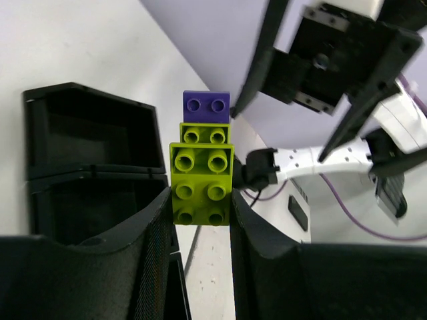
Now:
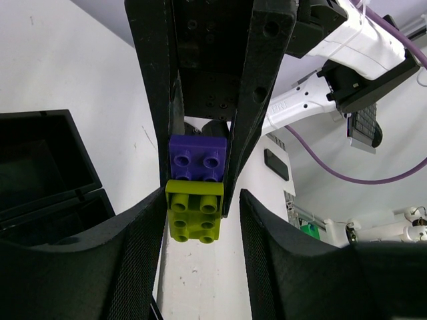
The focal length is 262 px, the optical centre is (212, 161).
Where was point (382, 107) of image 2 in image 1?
[410, 183]
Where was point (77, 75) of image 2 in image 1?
[157, 87]
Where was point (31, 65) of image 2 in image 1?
[129, 71]
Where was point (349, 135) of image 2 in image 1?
[377, 194]
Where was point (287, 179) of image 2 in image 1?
[305, 230]
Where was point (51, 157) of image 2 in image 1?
[126, 142]
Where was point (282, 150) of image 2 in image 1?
[305, 202]
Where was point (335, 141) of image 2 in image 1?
[358, 206]
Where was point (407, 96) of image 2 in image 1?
out of view
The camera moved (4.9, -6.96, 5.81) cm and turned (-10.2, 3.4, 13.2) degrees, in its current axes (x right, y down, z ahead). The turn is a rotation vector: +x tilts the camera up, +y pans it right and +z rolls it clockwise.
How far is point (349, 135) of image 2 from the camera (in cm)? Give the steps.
Same point in image 1: (377, 194)
Lens distortion: small
Corrected for the turn = (377, 194) rotated by (10.2, -3.4, -13.2) degrees = (355, 112)
Disparity in y = 112 - 135 = -23 px
Pixels from centre = 112 - 161 = -49 px
Depth = (focal length * move down - pixels from centre * move ahead) / disparity = (262 * (-6.96) - (-49) * 5.81) / (-23) = (-1823.52 - (-284.69)) / (-23) = -1538.83 / (-23) = 66.9 cm
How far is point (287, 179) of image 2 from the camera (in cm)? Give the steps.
Same point in image 1: (305, 230)
Lens distortion: small
Corrected for the turn = (305, 230) rotated by (10.2, -3.4, -13.2) degrees = (293, 161)
Disparity in y = 161 - 179 = -18 px
Pixels from centre = 161 - 161 = 0 px
Depth = (focal length * move down - pixels from centre * move ahead) / disparity = (262 * (-6.96) - 0 * 5.81) / (-18) = (-1823.52 - 0) / (-18) = -1823.52 / (-18) = 101.3 cm
